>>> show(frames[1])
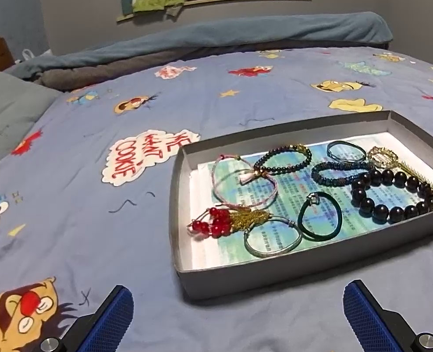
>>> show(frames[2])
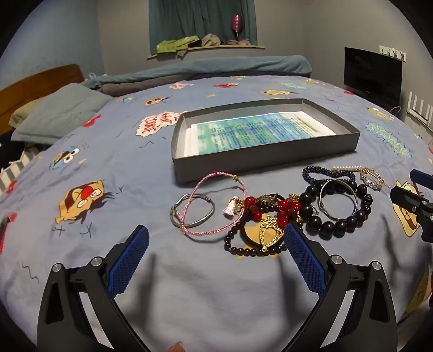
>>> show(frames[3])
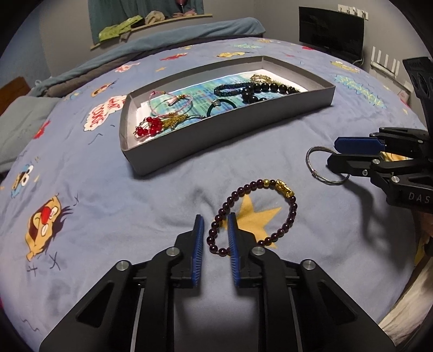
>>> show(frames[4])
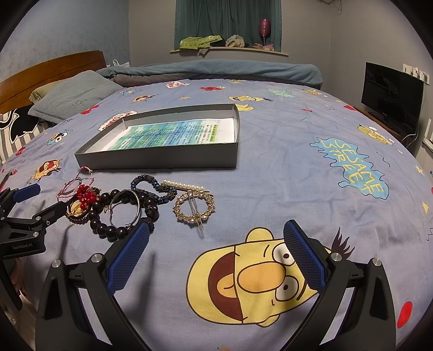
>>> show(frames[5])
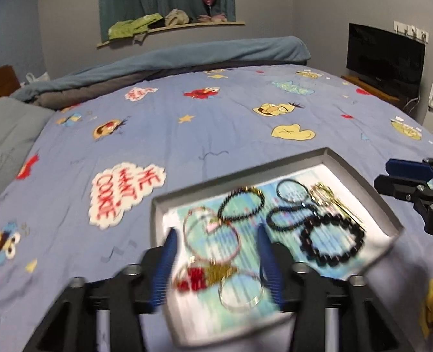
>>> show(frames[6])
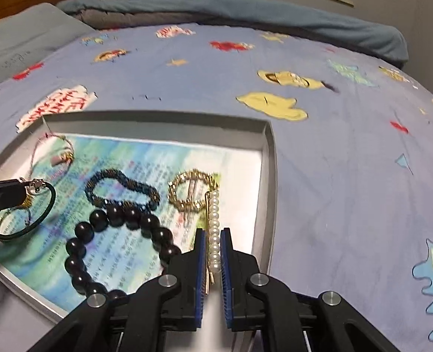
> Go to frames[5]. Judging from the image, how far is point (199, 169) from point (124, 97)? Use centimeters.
Approximately 60.7 cm
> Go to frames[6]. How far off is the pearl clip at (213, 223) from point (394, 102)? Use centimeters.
Approximately 48.8 cm
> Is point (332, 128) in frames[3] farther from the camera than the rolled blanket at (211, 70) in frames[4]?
No
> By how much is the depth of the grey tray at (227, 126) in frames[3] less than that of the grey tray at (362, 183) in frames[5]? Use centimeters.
8.0 cm
